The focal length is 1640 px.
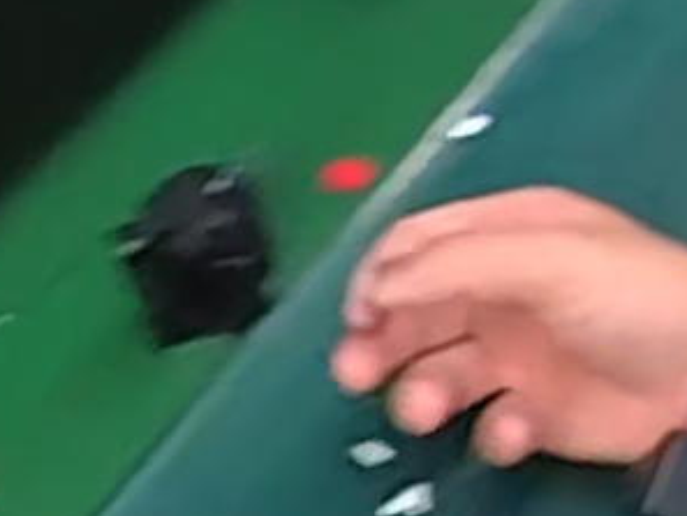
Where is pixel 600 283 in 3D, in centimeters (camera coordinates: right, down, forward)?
(8.0, 0.8, 50.6)

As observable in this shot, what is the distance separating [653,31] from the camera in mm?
663

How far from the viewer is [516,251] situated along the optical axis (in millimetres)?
506

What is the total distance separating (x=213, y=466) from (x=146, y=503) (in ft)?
0.088

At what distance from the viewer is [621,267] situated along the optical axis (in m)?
0.507

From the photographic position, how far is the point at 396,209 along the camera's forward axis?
63.5 cm

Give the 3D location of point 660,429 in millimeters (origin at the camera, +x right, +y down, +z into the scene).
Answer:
(101, 55, 519)

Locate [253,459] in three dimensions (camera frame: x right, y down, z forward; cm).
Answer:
(-3.2, 7.1, 59.3)

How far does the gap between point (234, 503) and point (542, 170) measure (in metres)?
0.180

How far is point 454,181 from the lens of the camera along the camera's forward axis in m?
0.644

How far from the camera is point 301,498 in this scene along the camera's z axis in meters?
0.592

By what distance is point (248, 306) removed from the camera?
0.641m

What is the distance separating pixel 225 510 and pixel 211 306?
0.287 feet

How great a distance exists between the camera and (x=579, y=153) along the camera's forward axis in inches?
25.70

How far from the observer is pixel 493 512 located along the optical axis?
57.6 centimetres
